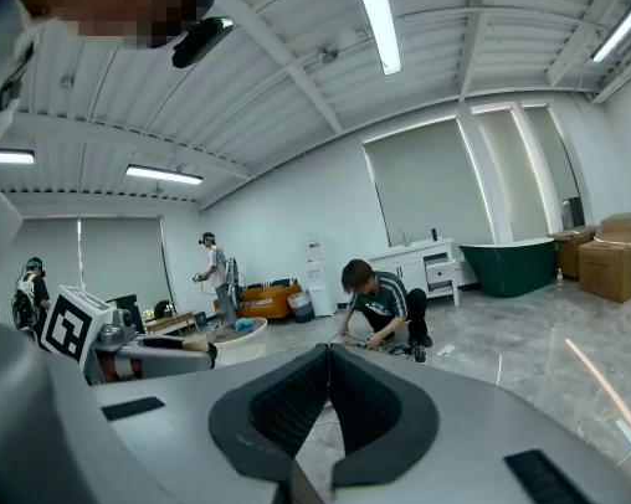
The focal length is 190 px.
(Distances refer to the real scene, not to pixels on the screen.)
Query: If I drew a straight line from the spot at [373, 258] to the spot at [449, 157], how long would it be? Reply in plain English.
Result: It comes to 199 cm.
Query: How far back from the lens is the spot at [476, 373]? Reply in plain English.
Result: Roughly 84 cm.
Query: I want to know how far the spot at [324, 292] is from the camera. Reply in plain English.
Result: It's 281 cm away.
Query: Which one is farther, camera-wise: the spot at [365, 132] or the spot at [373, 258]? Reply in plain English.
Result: The spot at [365, 132] is the farther one.
